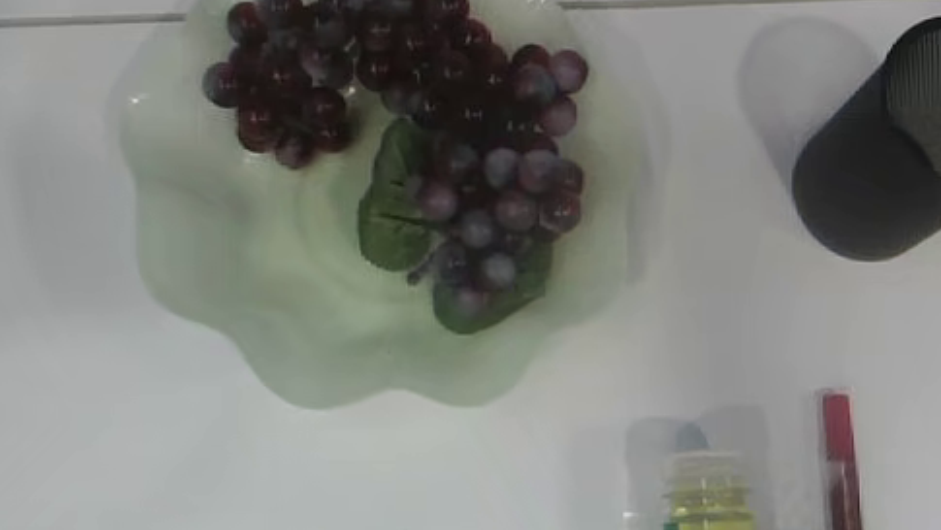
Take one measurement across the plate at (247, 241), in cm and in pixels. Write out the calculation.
Actual span ≈ 21.6 cm
Edge pixels: (133, 174), (637, 167)
Span in the image = √((637 - 133)² + (174 - 167)²) = 504 px
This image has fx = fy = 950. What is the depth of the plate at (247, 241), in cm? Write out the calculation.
Depth = focal length × actual span / span in the image = 950 × 21.6 / 504 = 40.7 cm
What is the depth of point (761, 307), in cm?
49.3
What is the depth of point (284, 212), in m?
0.456
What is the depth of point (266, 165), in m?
0.456
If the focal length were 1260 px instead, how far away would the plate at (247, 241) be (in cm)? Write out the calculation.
Depth = focal length × actual span / span in the image = 1260 × 21.6 / 504 = 54.0 cm
